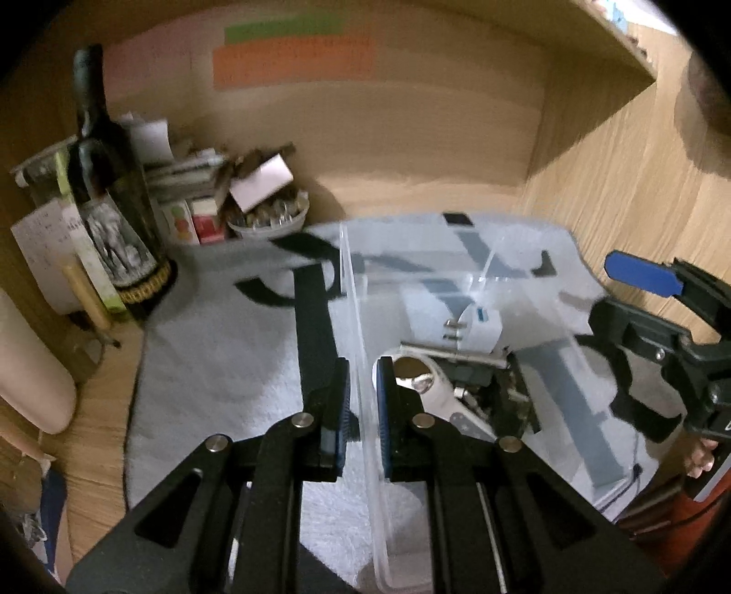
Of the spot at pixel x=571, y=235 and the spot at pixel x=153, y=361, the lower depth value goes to the spot at pixel x=153, y=361.
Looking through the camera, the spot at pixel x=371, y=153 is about 15 inches away.
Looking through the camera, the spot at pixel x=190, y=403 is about 7 inches away.
